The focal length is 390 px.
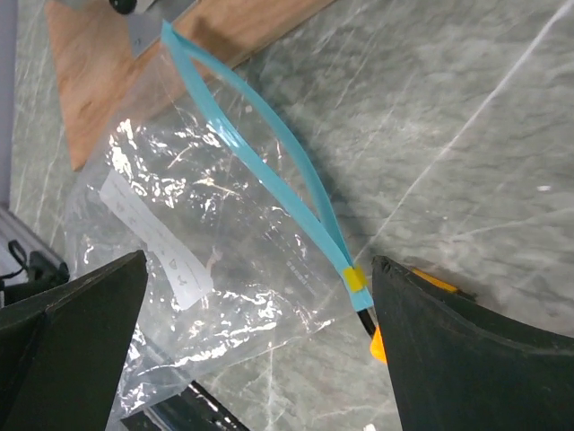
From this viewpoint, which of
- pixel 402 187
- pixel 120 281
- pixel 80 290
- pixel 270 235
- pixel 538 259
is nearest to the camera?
pixel 80 290

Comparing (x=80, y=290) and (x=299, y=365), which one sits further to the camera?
(x=299, y=365)

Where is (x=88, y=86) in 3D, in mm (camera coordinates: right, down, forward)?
(-224, -145, 426)

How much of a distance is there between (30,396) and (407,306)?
0.306 feet

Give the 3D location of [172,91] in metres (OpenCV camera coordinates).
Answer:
(-0.102, -0.110, 0.340)

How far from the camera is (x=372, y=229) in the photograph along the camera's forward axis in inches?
9.72

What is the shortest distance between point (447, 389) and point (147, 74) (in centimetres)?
36.1

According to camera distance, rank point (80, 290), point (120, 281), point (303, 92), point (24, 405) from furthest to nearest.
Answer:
point (303, 92) → point (120, 281) → point (80, 290) → point (24, 405)

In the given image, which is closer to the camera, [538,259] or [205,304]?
[538,259]

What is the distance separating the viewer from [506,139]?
0.20 m

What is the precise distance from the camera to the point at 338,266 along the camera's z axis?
233 millimetres

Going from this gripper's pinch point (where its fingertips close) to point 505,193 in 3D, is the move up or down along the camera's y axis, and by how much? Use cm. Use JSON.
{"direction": "up", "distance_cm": 2.9}

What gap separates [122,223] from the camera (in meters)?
0.34

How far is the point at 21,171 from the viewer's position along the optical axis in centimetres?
60.1

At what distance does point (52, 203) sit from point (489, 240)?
1.798 feet

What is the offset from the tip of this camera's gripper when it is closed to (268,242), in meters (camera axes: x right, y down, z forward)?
(-0.003, 0.003, 0.151)

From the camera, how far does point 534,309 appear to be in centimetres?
19.8

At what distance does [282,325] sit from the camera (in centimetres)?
29.6

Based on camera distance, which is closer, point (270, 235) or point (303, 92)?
point (303, 92)

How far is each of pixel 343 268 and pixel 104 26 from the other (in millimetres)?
361

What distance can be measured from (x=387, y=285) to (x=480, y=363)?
0.06 metres

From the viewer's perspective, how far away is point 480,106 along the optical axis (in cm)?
20.6

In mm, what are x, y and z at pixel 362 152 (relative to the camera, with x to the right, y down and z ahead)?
(48, -40, 247)

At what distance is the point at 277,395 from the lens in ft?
1.00

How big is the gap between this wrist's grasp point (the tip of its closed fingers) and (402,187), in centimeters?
12.2

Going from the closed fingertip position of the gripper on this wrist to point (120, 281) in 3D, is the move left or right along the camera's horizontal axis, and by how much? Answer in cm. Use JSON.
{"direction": "left", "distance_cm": 4.2}

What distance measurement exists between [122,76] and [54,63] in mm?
202
